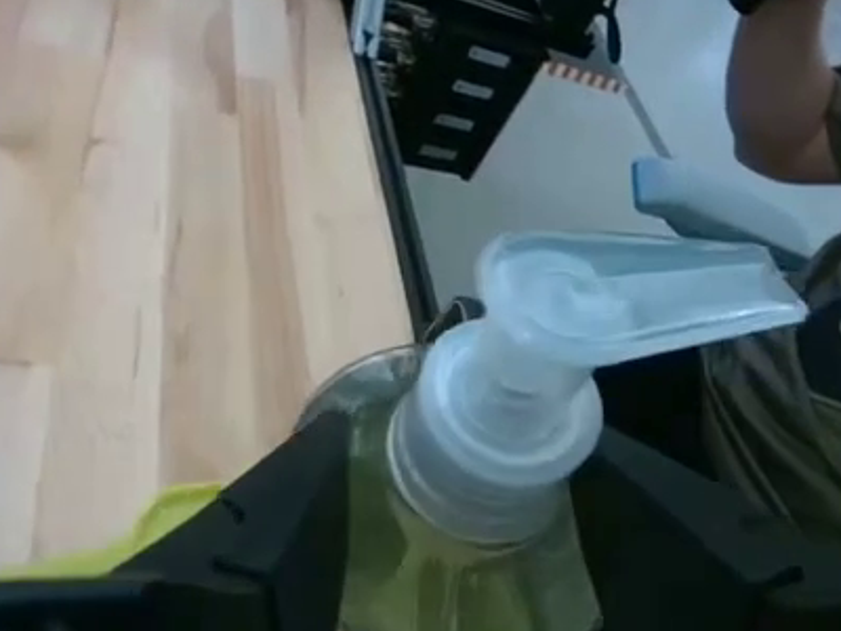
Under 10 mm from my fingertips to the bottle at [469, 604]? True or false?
False.
